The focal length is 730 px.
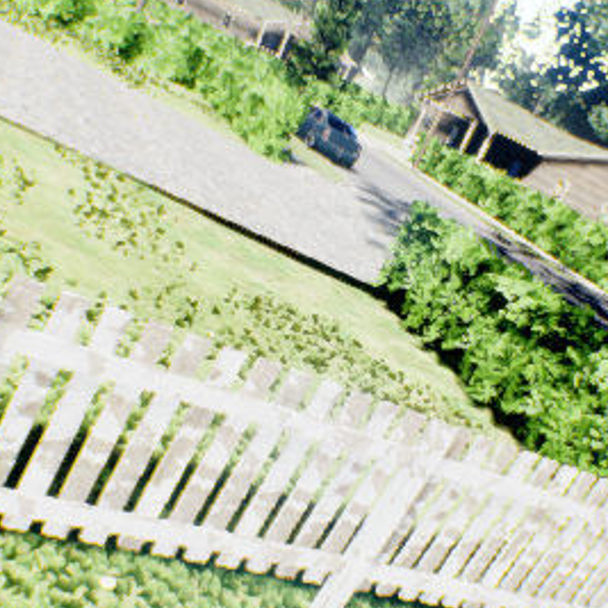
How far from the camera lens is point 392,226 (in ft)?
68.8

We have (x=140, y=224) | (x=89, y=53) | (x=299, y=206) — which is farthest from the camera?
(x=89, y=53)

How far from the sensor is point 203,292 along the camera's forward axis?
880 centimetres

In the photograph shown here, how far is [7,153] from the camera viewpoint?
9.36 meters

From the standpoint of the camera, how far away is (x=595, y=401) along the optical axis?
820 centimetres

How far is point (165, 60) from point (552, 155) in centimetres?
3175

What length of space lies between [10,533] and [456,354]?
31.2 ft

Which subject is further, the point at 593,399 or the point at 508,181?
the point at 508,181

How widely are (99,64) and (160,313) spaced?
1537 centimetres

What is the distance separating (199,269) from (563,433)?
16.3ft

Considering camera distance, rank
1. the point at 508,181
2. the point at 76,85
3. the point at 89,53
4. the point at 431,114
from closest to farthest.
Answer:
1. the point at 76,85
2. the point at 89,53
3. the point at 508,181
4. the point at 431,114

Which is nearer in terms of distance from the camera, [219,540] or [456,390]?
[219,540]

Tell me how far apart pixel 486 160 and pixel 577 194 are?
25.3ft

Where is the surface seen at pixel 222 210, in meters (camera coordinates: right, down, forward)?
(-1.32, -1.56, 12.34)

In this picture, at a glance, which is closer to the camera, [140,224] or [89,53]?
[140,224]

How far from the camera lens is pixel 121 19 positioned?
91.7 feet

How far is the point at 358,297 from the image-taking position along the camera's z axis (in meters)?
12.8

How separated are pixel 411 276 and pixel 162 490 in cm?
902

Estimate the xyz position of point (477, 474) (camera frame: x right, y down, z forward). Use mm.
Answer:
(1048, 1022, 4282)

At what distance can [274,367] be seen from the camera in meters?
3.60

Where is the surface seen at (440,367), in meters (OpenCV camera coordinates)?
(2.12, 0.97, 10.98)

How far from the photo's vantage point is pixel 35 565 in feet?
12.0

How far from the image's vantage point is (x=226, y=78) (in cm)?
2580
